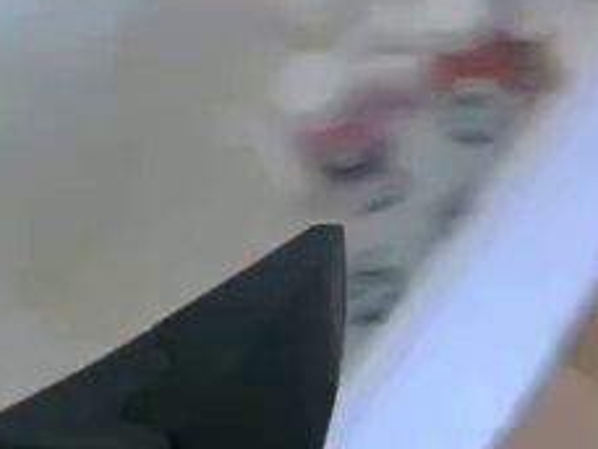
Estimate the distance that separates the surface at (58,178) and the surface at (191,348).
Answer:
The distance is about 44.5cm.
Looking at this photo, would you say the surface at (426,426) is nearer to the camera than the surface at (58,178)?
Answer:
yes
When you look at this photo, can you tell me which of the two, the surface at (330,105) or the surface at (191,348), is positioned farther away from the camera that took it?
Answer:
That would be the surface at (330,105).
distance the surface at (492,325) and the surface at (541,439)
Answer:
About 14.2cm.
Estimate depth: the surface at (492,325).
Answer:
Depth: 27.4cm.
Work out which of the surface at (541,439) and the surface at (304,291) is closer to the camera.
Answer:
The closer one is the surface at (304,291).
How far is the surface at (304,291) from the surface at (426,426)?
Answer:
Approximately 19.7cm.
